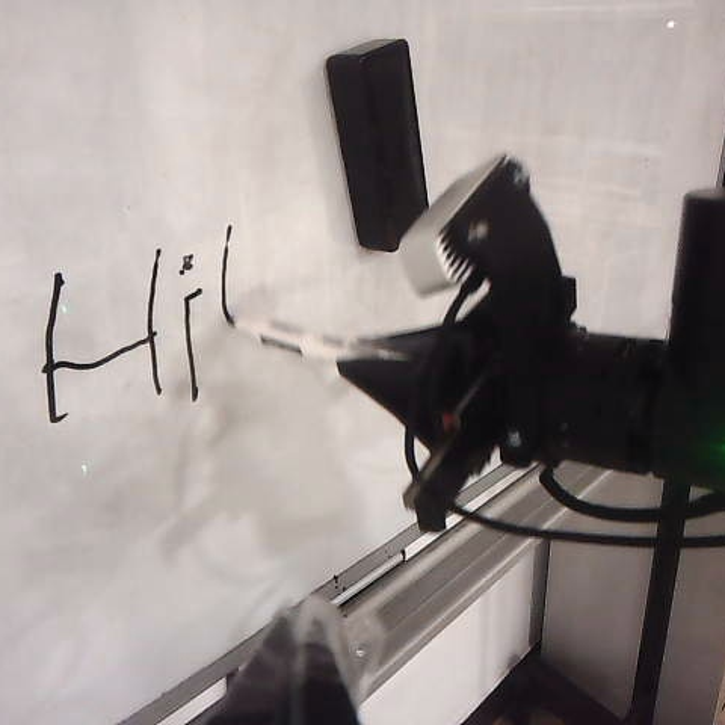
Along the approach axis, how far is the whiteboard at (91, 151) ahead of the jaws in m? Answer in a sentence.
Looking down the gripper's axis, the fingertips are behind the whiteboard at (91, 151) by 0.260 meters.
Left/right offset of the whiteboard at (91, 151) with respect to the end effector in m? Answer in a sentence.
The left-right offset of the whiteboard at (91, 151) with respect to the end effector is 0.117 meters left.
